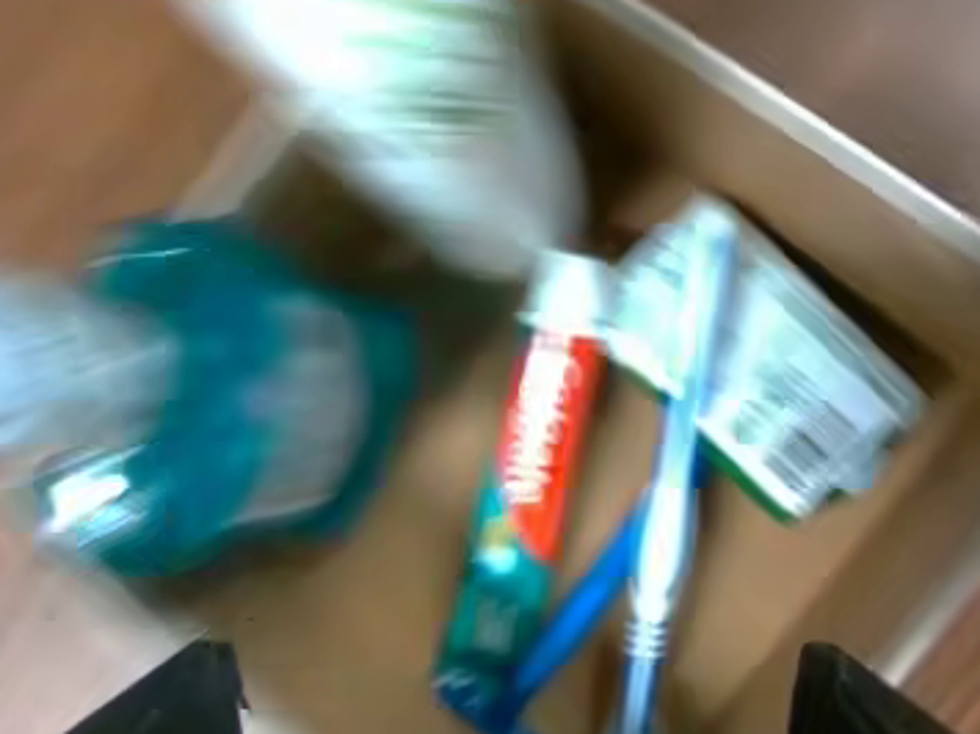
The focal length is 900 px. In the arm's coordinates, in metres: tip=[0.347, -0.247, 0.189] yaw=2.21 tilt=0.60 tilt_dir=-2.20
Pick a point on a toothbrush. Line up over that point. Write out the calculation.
Toothbrush: pixel (663, 506)
Spot straight below the gripper: (634, 551)
Gap right in the image: about 0.009 m
Gap up in the image: about 0.014 m
Image right, in the arm's axes = (cos(yaw), sin(yaw)) = (cos(2.21), sin(2.21)) = (-0.597, 0.803)
Image up, in the arm's axes = (-sin(yaw), cos(yaw)) = (-0.803, -0.597)
Move = gap right * image right + gap up * image up = 0.009 * (-0.597, 0.803) + 0.014 * (-0.803, -0.597) = (-0.017, -0.001) m
Target = tip + move = (0.347, -0.247) + (-0.017, -0.001) = (0.330, -0.248) m
Length of the move = sqrt((-0.017)^2 + (-0.001)^2) = 0.017 m
Already lined up (within 0.02 m)? 0.017 < 0.02, so yes
